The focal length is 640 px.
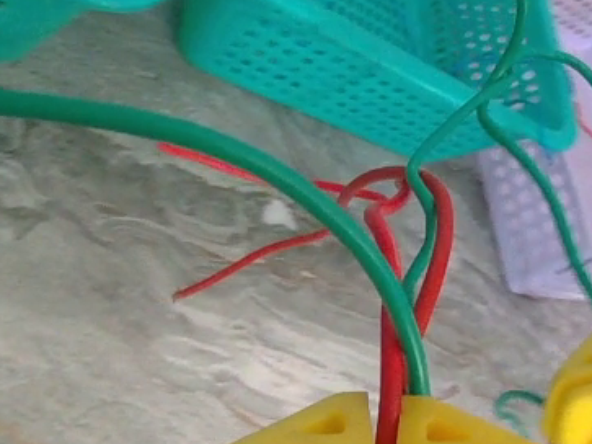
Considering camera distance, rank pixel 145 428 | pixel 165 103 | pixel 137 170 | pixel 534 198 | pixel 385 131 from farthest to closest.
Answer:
pixel 534 198, pixel 385 131, pixel 165 103, pixel 137 170, pixel 145 428

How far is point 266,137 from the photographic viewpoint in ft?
1.261

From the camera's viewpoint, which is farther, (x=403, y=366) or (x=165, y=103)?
(x=165, y=103)

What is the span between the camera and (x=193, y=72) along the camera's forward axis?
1.223 ft

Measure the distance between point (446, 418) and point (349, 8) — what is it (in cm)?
43.5

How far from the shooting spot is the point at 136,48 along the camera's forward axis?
35.7cm

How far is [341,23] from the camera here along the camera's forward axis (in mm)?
291

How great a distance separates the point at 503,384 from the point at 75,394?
267 millimetres

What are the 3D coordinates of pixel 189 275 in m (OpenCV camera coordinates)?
(-0.051, 0.026, 0.322)

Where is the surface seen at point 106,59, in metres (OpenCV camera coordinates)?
(-0.098, -0.085, 0.344)

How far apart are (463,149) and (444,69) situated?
0.099m

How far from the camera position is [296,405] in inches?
12.80

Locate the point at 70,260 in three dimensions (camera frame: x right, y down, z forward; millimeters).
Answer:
(-97, 16, 294)

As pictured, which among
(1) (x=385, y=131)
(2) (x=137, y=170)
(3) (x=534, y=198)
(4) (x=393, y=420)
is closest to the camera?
(4) (x=393, y=420)

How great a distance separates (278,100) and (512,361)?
0.771 feet

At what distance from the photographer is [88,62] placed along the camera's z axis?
33.7 cm

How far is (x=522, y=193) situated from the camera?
17.51 inches

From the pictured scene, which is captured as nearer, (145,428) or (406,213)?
(145,428)

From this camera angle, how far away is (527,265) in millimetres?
435

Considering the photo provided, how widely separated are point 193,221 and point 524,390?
0.813ft

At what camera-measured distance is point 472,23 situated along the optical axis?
0.474 metres

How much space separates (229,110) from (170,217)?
0.082 meters

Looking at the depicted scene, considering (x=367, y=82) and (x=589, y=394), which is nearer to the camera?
(x=589, y=394)
